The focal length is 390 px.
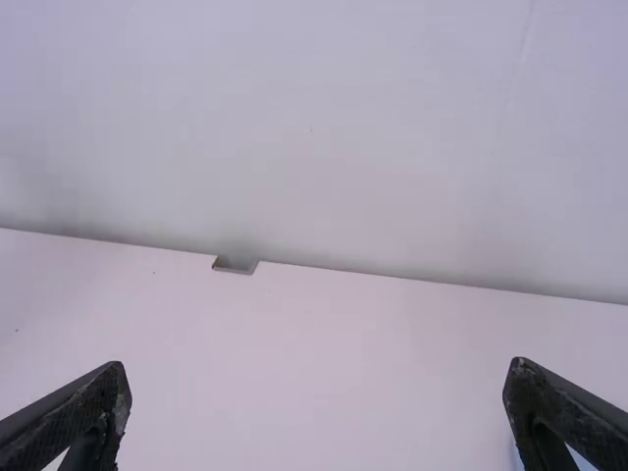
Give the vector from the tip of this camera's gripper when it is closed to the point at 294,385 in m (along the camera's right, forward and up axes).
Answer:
(-0.022, 0.317, -0.121)

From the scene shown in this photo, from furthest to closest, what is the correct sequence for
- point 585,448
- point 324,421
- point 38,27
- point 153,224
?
1. point 153,224
2. point 38,27
3. point 324,421
4. point 585,448

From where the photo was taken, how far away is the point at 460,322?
46.9 centimetres

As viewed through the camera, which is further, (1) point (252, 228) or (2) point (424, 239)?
(1) point (252, 228)

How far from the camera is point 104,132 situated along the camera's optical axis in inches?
20.62

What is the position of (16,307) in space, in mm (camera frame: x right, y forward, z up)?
(-401, 510, -91)

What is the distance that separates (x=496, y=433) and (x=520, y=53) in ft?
1.190

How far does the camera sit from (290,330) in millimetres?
468

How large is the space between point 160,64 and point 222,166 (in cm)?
13.9

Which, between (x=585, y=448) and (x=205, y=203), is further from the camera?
(x=205, y=203)

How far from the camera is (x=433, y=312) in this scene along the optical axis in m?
0.483

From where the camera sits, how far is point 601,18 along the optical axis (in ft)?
1.096

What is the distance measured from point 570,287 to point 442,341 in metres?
0.207

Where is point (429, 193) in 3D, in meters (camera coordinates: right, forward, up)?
(0.140, 0.471, 0.057)

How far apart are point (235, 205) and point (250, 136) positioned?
0.112 metres

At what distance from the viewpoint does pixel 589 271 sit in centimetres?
48.5

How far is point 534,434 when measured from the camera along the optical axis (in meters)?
0.083

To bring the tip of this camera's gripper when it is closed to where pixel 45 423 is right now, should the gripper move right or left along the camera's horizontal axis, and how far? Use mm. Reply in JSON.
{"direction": "left", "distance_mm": 48}

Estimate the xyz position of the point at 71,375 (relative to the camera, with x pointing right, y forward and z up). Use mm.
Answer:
(-274, 428, -152)

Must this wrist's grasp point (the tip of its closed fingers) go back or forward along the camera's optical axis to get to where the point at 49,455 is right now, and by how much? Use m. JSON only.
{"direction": "back", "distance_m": 0.026}

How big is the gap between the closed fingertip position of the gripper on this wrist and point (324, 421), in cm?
31.9

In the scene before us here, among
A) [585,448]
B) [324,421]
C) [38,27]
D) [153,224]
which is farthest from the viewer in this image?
[153,224]

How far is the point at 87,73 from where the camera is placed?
474 mm

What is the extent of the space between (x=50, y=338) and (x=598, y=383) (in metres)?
0.628

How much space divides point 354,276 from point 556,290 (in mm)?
272

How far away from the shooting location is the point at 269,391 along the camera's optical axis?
406mm
